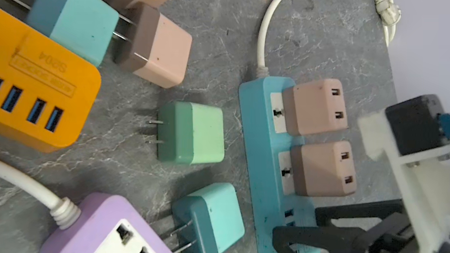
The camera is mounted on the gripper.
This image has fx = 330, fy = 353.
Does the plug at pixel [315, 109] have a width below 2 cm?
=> no
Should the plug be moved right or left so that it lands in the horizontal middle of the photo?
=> left
